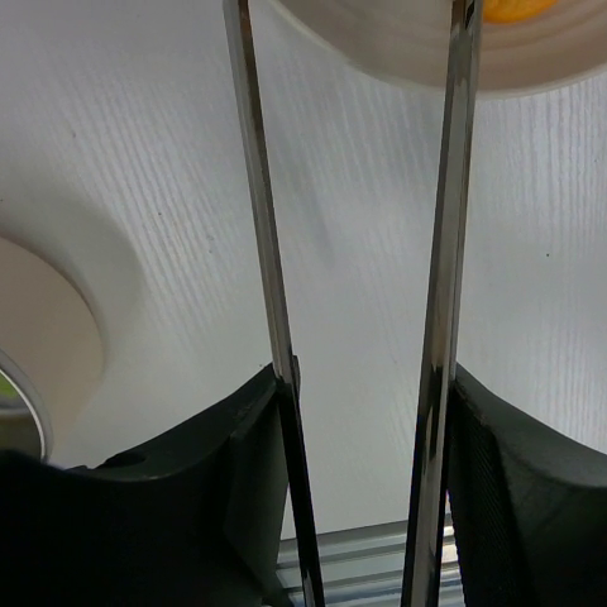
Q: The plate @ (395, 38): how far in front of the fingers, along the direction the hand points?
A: Approx. 10.1 centimeters
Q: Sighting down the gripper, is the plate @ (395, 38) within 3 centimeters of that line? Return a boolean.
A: False
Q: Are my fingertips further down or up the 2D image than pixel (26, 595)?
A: Up
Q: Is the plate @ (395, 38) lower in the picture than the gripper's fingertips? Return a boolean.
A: False
